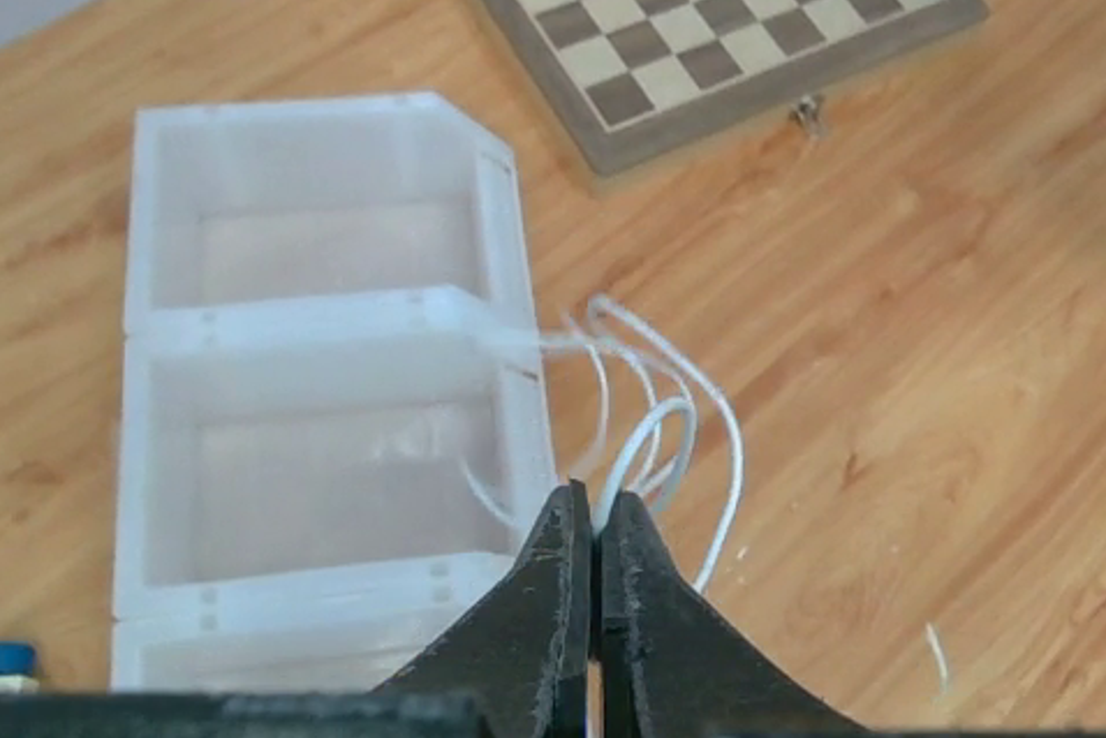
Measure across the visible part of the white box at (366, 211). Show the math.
Physical size: about 18.3 cm
Edge pixels: (131, 216), (519, 209)
Apparent size = sqrt((519 - 131)^2 + (216 - 209)^2) = 388 px
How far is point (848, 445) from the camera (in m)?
0.525
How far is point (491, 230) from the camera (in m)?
0.504
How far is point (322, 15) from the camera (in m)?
0.602
